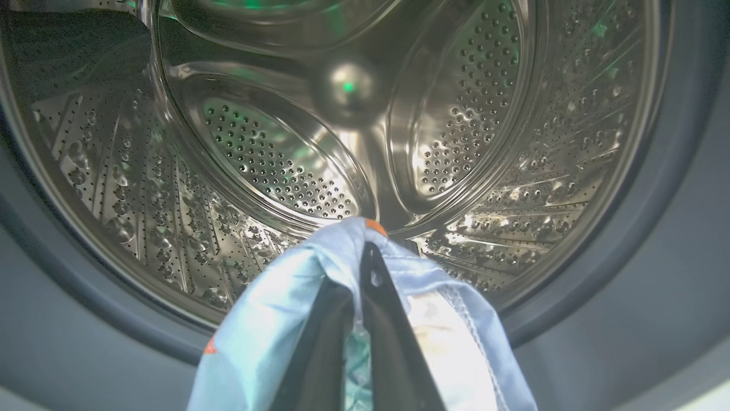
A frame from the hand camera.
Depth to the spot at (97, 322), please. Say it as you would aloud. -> fourteen centimetres
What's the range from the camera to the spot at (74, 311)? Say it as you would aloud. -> thirteen centimetres
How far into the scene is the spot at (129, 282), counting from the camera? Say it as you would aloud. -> seventeen centimetres
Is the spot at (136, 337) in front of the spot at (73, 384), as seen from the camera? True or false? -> false
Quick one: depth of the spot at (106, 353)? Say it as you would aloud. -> fourteen centimetres
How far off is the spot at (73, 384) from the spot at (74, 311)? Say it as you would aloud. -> three centimetres
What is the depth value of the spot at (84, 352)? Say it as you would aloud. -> thirteen centimetres
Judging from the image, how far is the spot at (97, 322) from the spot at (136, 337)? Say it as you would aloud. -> two centimetres
